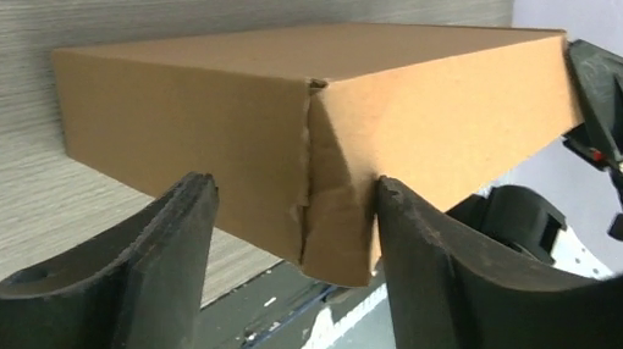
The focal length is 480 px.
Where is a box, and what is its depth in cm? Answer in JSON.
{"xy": [296, 115], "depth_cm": 13.4}
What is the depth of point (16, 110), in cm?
24.1
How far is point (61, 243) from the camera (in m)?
0.270
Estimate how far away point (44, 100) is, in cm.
25.1
